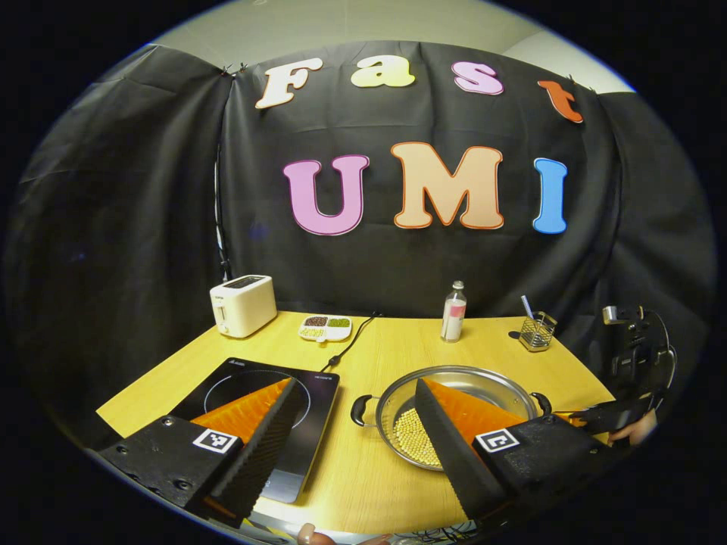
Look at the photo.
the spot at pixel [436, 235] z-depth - 0.703 m.
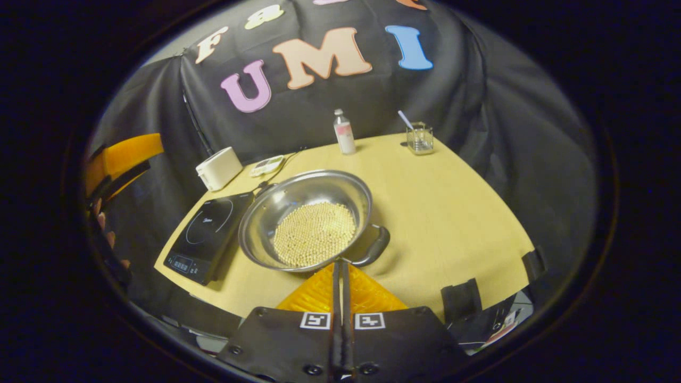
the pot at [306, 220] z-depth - 0.367 m.
